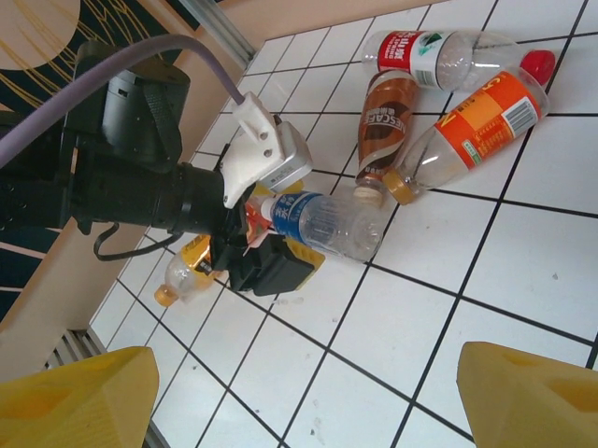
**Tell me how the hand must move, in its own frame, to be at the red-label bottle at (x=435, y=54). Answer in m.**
The gripper should go 0.146 m to the right, 0.064 m up and 0.373 m forward.

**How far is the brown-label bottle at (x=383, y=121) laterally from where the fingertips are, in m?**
0.091 m to the right or so.

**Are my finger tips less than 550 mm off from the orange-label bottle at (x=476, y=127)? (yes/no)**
Yes

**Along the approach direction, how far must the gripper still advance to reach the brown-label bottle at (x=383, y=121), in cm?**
About 35.1 cm.

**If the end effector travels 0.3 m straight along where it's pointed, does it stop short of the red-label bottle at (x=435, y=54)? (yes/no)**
Yes

